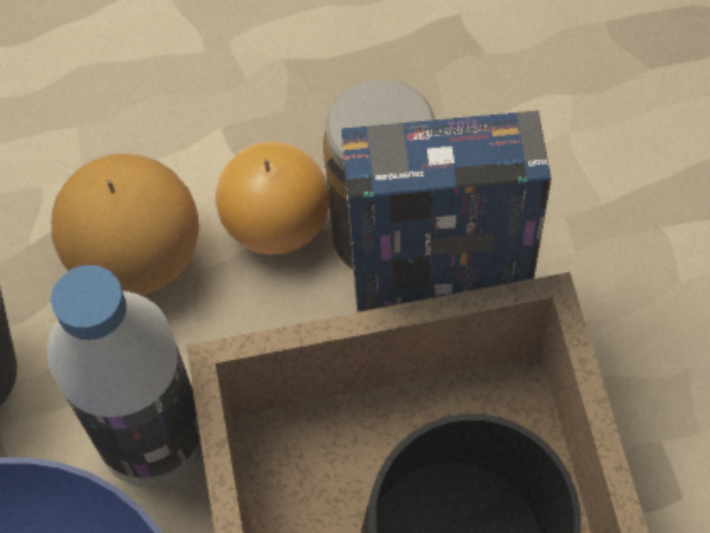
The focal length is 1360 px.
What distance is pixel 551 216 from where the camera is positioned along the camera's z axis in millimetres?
806

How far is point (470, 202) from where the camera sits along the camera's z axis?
633 millimetres

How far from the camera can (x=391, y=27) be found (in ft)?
2.870

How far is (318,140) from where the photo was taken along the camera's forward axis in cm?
83.7

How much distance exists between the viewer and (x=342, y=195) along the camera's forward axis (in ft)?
2.355

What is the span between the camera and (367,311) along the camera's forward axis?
698 millimetres

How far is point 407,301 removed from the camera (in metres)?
0.718
